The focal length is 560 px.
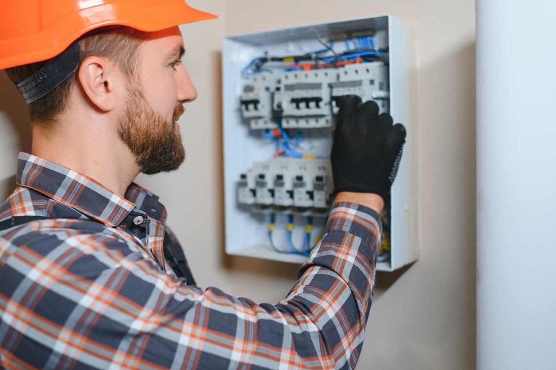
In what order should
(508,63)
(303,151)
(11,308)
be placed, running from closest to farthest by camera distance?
(11,308) < (508,63) < (303,151)

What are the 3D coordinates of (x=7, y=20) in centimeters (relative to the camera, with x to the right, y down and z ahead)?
(-41, -25, 83)

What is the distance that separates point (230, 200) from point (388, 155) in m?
0.50

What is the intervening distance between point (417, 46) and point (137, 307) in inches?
33.3

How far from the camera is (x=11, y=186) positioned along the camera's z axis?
105 cm

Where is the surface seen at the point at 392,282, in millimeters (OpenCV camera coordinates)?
(264, 226, 1297)

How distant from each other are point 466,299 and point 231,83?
0.73 m

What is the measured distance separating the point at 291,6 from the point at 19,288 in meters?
1.00

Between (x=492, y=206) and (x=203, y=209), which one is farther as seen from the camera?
(x=203, y=209)

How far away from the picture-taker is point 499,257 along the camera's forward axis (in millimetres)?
816

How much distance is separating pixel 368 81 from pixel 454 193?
0.30m

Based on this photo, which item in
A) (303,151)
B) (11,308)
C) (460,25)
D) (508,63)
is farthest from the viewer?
(303,151)

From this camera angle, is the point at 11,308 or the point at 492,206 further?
the point at 492,206

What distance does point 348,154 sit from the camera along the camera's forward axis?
3.39 feet

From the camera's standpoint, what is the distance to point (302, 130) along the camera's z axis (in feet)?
4.45

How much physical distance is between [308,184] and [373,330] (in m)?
0.39

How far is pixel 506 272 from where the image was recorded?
809mm

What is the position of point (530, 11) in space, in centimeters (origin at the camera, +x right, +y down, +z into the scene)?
(33, -23, 75)

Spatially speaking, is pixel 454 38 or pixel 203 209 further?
pixel 203 209

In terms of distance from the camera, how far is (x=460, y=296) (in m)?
1.20

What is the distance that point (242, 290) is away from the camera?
61.3 inches

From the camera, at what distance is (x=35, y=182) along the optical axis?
0.82 metres

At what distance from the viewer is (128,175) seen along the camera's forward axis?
3.09 ft
